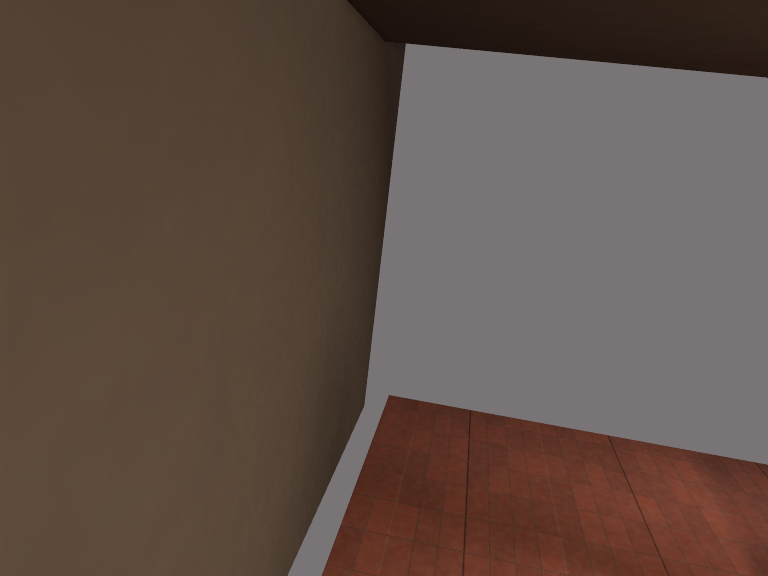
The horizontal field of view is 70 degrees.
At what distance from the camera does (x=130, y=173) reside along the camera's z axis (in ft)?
3.015

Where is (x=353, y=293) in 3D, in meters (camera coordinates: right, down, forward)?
(-0.169, 0.031, 3.029)

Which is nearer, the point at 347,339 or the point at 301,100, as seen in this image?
the point at 301,100

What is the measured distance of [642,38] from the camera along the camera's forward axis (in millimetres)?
2073

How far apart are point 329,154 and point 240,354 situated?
3.057 ft

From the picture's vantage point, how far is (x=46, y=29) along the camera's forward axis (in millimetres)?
703

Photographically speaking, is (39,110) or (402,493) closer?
(39,110)

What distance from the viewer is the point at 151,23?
912 mm

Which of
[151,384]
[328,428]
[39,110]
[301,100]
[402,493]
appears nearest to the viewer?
[39,110]

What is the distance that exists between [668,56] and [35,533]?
2.697 meters

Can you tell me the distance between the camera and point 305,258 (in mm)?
2009

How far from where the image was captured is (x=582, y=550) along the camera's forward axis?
9.498ft

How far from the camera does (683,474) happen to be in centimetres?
372.8

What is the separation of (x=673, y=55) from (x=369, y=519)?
2661mm

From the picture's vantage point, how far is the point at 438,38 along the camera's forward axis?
8.409ft

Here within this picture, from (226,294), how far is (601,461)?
10.748 ft

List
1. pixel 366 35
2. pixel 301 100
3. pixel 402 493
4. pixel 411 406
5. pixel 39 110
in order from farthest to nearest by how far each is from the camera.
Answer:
pixel 411 406 > pixel 402 493 > pixel 366 35 > pixel 301 100 > pixel 39 110

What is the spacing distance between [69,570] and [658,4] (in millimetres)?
2001

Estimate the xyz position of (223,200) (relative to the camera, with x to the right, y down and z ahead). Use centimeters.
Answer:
(-37.5, -20.5, 127.7)

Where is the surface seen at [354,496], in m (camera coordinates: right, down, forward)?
(-0.168, 1.187, 3.109)

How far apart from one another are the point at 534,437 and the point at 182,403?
3.265 metres

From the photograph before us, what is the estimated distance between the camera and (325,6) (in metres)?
1.788

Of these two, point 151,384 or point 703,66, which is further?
point 703,66
